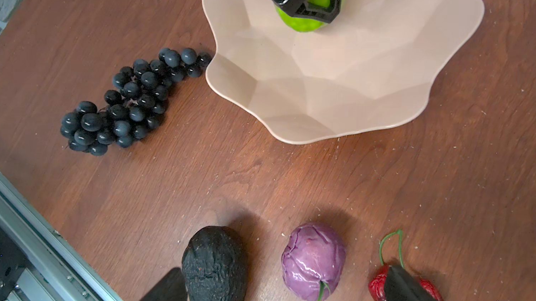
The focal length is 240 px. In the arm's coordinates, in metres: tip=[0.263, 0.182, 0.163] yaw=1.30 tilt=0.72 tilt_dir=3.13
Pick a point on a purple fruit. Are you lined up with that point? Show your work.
Purple fruit: pixel (314, 254)
Spot straight below the gripper: (313, 238)
Gap right in the picture ≈ 0.001 m
Gap up in the picture ≈ -0.011 m
Picture right, in the arm's axes = (cos(yaw), sin(yaw)) = (cos(1.30), sin(1.30)) = (0.267, 0.964)
Picture up, in the arm's axes = (-sin(yaw), cos(yaw)) = (-0.964, 0.267)
Move = gap right · picture right + gap up · picture up = 0.001 · (0.267, 0.964) + (-0.011) · (-0.964, 0.267) = (0.011, -0.002) m
New position = tip + move = (0.263, 0.182) + (0.011, -0.002) = (0.274, 0.180) m
Distance to move = √(0.011² + (-0.002)²) = 0.011 m
Lined up (within 0.02 m)? 0.011 < 0.02, so yes
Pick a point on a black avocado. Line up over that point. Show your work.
Black avocado: pixel (214, 257)
Spot straight below the gripper: (313, 238)
Gap right in the picture ≈ -0.086 m
Gap up in the picture ≈ -0.017 m
Picture right, in the arm's axes = (cos(yaw), sin(yaw)) = (cos(1.30), sin(1.30)) = (0.267, 0.964)
Picture up, in the arm's axes = (-sin(yaw), cos(yaw)) = (-0.964, 0.267)
Move = gap right · picture right + gap up · picture up = -0.086 · (0.267, 0.964) + (-0.017) · (-0.964, 0.267) = (-0.007, -0.087) m
New position = tip + move = (0.263, 0.182) + (-0.007, -0.087) = (0.256, 0.095) m
Distance to move = √((-0.007)² + (-0.087)²) = 0.087 m
Lined up before the move (within 0.02 m)? 0.087 ≥ 0.02, so no
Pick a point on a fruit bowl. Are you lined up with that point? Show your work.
Fruit bowl: pixel (343, 79)
Spot straight below the gripper: (313, 238)
Gap right in the picture ≈ 0.034 m
Gap up in the picture ≈ 0.152 m
Picture right, in the arm's axes = (cos(yaw), sin(yaw)) = (cos(1.30), sin(1.30)) = (0.267, 0.964)
Picture up, in the arm's axes = (-sin(yaw), cos(yaw)) = (-0.964, 0.267)
Move = gap right · picture right + gap up · picture up = 0.034 · (0.267, 0.964) + 0.152 · (-0.964, 0.267) = (-0.137, 0.073) m
New position = tip + move = (0.263, 0.182) + (-0.137, 0.073) = (0.126, 0.255) m
Distance to move = √((-0.137)² + 0.073²) = 0.155 m
Lined up (within 0.02 m)? 0.155 ≥ 0.02, so no
